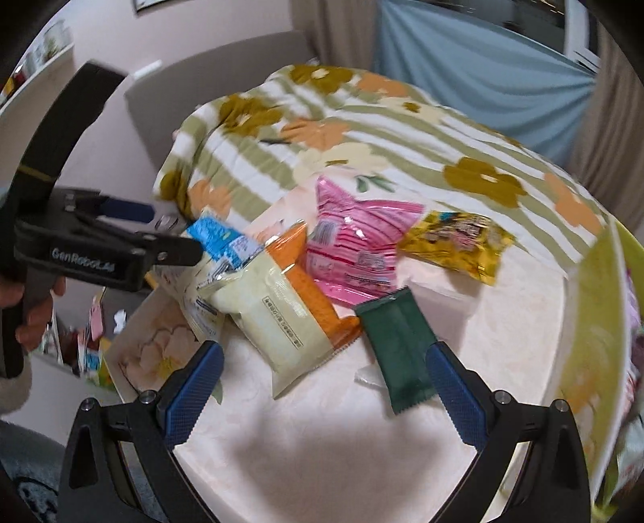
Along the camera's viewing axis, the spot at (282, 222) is 297mm out.
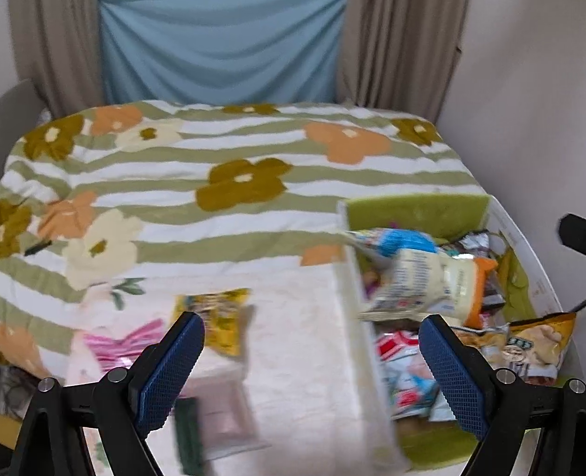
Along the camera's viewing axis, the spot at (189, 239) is 672mm out.
